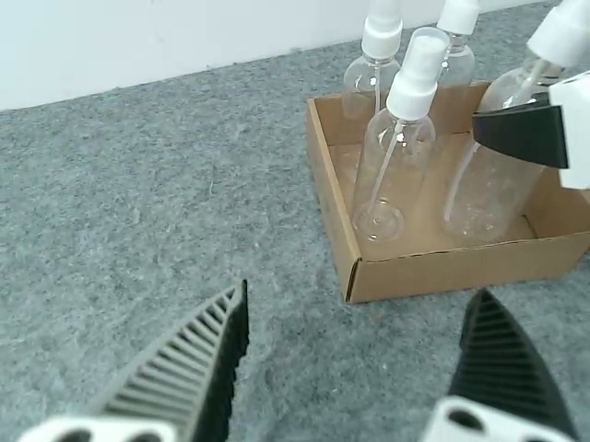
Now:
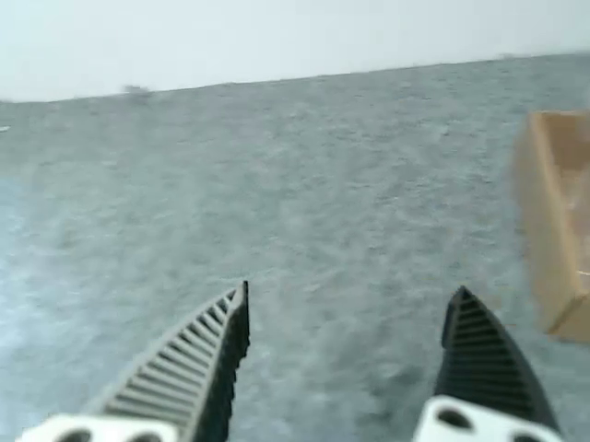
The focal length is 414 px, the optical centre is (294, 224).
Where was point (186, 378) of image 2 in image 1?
on the gripper
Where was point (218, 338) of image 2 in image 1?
on the gripper
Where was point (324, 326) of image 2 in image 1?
hidden
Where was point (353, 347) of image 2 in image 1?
hidden
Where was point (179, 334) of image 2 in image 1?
on the gripper
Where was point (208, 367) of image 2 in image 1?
on the gripper
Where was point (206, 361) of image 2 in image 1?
on the gripper
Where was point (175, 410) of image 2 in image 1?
on the gripper
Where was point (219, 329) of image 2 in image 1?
on the gripper
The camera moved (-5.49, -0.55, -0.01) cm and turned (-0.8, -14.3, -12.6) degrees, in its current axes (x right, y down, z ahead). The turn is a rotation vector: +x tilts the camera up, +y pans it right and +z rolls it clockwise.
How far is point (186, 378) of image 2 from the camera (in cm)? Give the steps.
Match in image 1: it moves with the camera, so can't triangulate
Estimated depth ~ 8.7 cm
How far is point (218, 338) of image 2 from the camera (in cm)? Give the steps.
Match in image 1: it moves with the camera, so can't triangulate
Estimated depth ~ 9.8 cm
